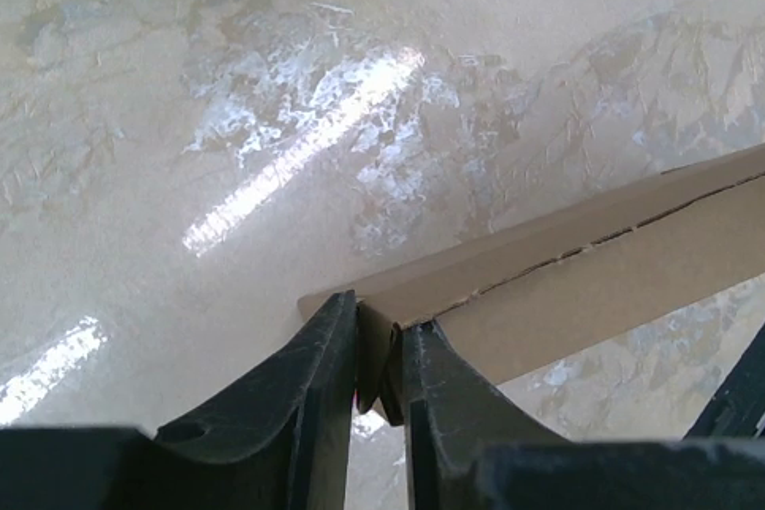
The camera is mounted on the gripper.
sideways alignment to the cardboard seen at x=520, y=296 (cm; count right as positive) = 3
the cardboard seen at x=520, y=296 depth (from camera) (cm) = 15
